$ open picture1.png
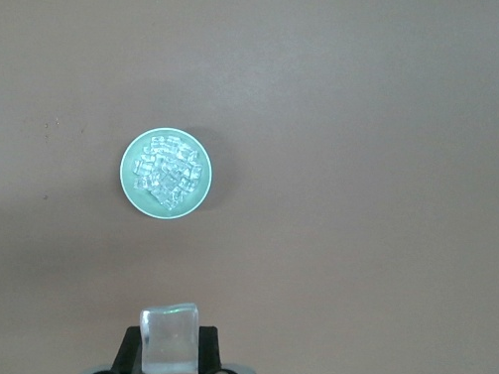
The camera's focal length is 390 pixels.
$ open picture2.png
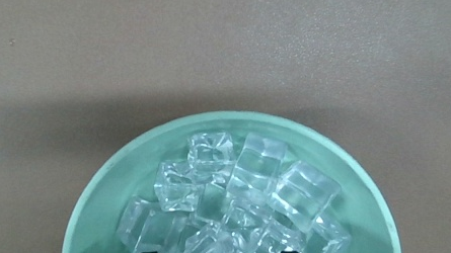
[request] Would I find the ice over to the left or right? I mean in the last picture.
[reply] right
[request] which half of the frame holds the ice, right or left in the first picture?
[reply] left
